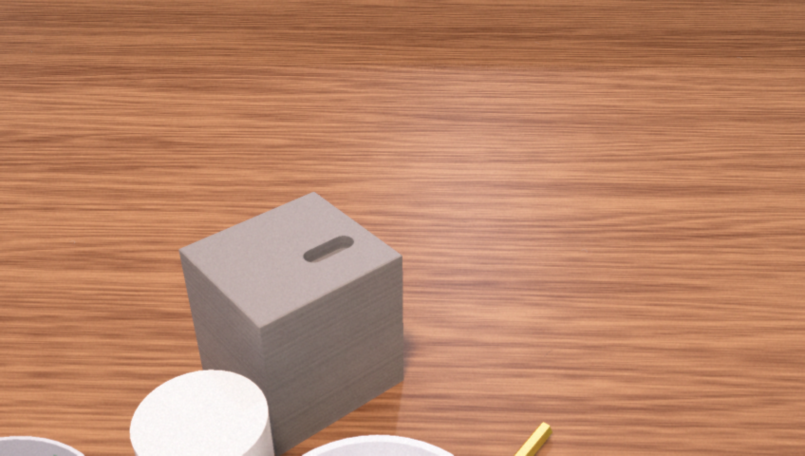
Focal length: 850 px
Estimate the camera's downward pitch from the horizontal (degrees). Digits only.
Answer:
35
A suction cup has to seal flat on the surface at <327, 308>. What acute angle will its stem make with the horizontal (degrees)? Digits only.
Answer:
0
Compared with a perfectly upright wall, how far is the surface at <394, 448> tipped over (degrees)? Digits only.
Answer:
2
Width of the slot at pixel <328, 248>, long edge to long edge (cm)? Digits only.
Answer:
0.9
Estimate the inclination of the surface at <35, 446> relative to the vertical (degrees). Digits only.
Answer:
1
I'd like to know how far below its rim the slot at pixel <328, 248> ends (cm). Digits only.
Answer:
0.6
